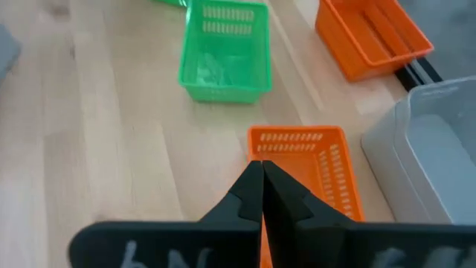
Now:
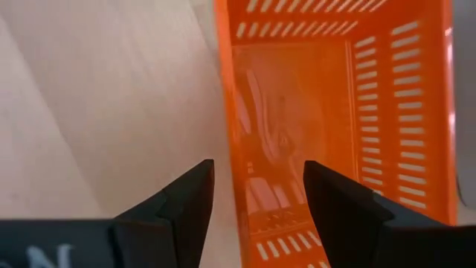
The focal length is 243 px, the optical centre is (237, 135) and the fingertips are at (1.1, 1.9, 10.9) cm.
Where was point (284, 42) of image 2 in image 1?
[281, 153]
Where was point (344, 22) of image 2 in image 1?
[308, 144]
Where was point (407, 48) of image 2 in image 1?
[336, 154]
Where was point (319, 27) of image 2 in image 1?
[296, 146]
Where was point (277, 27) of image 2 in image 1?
[276, 146]
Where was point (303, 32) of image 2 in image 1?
[289, 148]
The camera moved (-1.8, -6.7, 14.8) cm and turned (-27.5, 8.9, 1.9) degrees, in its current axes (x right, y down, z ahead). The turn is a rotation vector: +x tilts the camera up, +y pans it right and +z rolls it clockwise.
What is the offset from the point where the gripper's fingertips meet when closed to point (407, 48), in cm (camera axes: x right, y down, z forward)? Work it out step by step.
Match in image 1: (336, 154)
Lens distortion: small
Without the rotation = (336, 154) rotated by (27.5, -8.9, -1.9) degrees = (299, 31)
Shift in x = 299 - 407 = -108 px
Pixels from centre = 299 - 237 = 62 px
Depth = (focal length * move right - pixels from centre * move ahead) / shift = (243 * (-1.8) - 62 * 14.8) / (-108) = (-437.4 - 917.6) / (-108) = -1355 / (-108) = 12.5 cm
Right of the camera ≈ 8.9 cm
Down from the camera ≈ -4.6 cm
From the fingertips = (right, down, depth) - fingertips = (8.9, -4.6, 12.5) - (1.1, 1.9, 10.9) = (7.8, -6.5, 1.6) cm
Between the fingers? no
